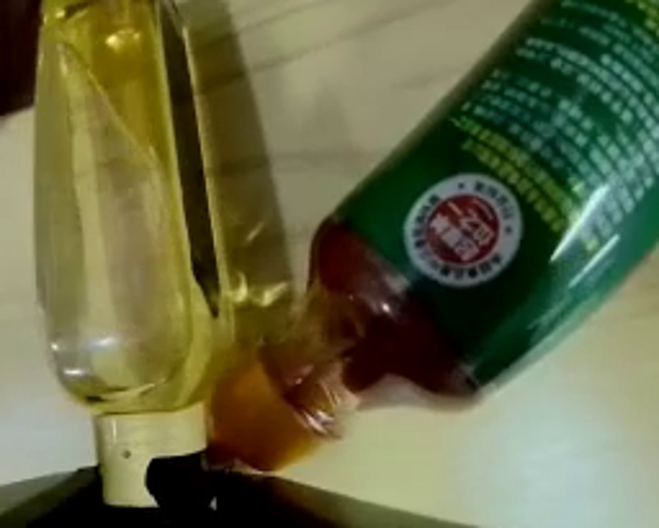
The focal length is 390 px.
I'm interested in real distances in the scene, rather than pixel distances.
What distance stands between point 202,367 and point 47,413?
93 millimetres

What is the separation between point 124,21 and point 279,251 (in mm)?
88

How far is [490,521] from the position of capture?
12.1cm

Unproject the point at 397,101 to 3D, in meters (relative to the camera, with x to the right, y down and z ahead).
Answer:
(0.026, -0.056, 0.140)

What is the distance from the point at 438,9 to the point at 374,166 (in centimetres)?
7.2

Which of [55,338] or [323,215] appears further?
[323,215]

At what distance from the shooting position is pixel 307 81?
0.466ft

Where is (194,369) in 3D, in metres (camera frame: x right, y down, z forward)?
(-0.030, 0.025, 0.086)

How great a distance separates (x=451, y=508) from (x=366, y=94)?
0.140 meters

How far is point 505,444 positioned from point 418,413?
0.031m

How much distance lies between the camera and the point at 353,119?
139mm

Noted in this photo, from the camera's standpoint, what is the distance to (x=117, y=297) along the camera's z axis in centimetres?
8.1

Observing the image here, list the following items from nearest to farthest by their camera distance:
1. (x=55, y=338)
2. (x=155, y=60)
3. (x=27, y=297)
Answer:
1. (x=55, y=338)
2. (x=155, y=60)
3. (x=27, y=297)

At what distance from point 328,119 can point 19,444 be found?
0.595 feet

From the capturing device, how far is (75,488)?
0.216 feet

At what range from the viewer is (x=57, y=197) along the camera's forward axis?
80 mm

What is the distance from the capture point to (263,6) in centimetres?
14.8

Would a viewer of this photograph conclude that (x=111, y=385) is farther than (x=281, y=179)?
No

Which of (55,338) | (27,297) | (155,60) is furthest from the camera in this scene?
(27,297)

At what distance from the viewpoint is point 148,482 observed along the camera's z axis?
0.252ft

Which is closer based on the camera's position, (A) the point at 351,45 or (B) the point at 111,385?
(B) the point at 111,385

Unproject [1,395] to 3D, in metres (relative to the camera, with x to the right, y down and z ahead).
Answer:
(-0.136, 0.058, 0.120)

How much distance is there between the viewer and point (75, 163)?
83 millimetres
